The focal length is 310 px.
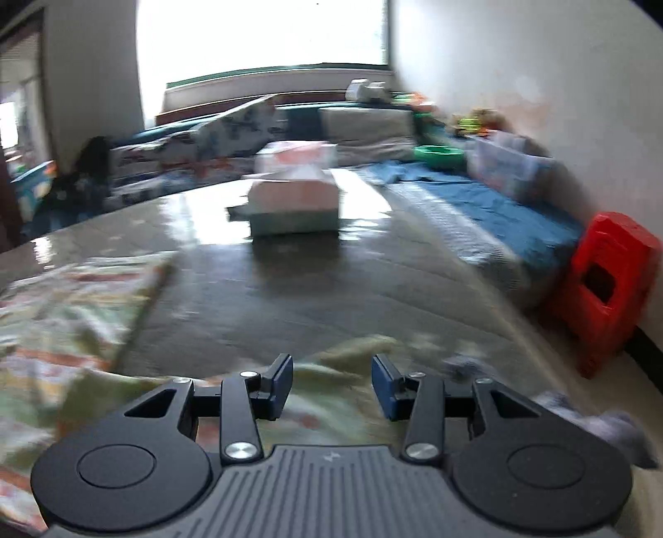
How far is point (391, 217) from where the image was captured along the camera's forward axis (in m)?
0.392

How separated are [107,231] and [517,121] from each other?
6.230 ft

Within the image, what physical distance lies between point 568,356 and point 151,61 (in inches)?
122.48

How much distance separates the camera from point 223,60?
2035mm

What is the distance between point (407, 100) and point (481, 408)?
95.89 inches

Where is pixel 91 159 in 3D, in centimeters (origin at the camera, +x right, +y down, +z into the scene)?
(-149.5, -79.6, 136.8)

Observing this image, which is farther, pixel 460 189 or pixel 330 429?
pixel 460 189

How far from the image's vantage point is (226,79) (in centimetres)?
202.8

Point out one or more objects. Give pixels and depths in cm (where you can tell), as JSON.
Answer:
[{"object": "red stool", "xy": [608, 289]}, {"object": "green cuff", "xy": [352, 351], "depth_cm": 20.5}, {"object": "tissue box", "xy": [296, 203], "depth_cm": 33.4}]

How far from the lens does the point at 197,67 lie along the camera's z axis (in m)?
2.000

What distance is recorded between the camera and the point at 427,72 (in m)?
1.917

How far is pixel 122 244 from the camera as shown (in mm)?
370

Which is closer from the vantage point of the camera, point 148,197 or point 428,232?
point 428,232

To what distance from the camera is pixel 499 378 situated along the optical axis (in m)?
0.186

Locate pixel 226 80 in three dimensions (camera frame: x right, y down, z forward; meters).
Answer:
(-0.865, -1.711, 2.036)

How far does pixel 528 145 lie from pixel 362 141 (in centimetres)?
102.9

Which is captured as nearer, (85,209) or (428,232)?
(428,232)

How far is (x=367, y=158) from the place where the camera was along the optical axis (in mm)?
1744
